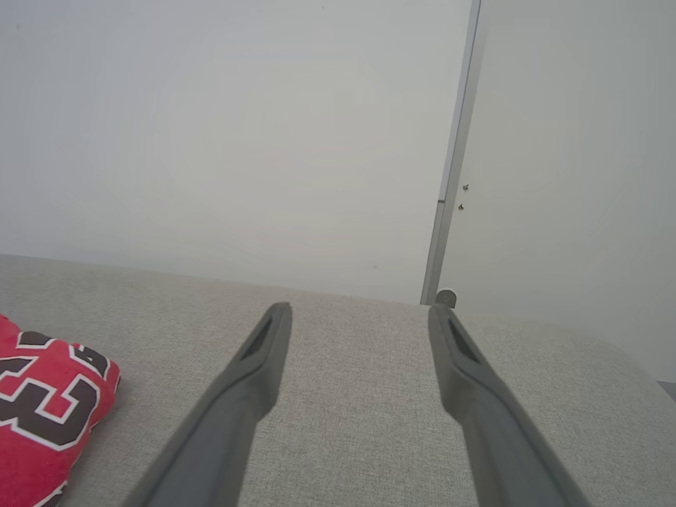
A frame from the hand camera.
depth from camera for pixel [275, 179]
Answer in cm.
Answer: 61.9 cm.
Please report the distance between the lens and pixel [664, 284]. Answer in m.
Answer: 0.612 m.
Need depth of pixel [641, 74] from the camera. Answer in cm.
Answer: 49.2 cm.
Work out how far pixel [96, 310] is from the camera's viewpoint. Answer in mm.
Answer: 388 mm.
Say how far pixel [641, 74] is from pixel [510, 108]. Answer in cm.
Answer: 19.9 cm.
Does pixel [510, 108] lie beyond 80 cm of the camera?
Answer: No.
